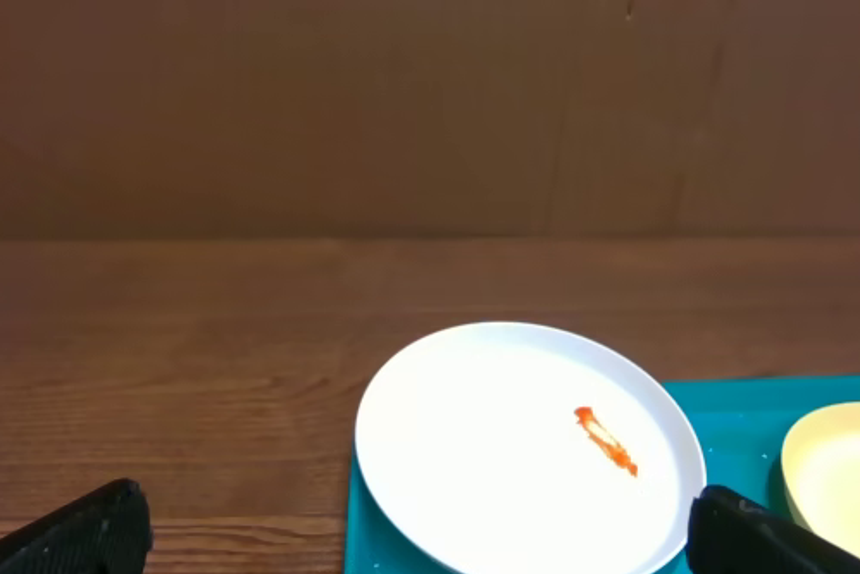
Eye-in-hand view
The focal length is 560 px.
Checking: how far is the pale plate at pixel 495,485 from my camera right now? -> about 30.7 cm
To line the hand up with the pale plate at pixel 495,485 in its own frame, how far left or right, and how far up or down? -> 4.2 cm to the right, 14.8 cm down
